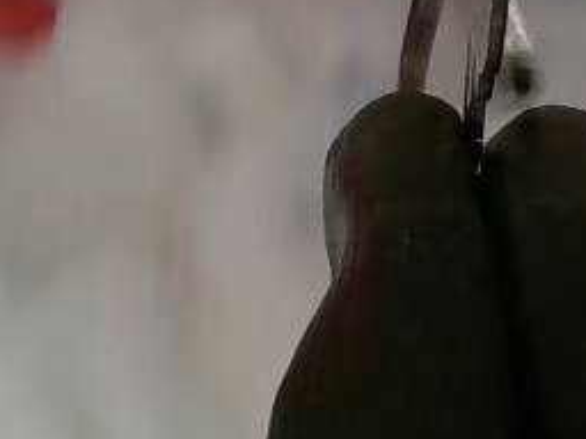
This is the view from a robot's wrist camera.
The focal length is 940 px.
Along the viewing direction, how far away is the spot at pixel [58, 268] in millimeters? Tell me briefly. 790 mm.
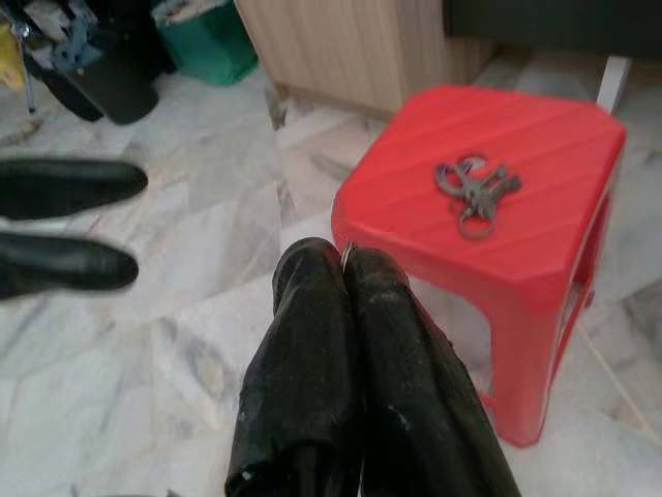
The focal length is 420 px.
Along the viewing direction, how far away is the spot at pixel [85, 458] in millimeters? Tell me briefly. 876 mm.
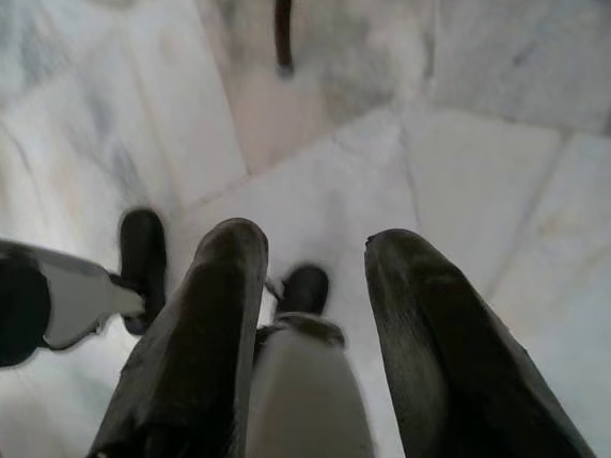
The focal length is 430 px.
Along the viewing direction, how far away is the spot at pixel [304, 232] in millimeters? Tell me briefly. 642 mm.
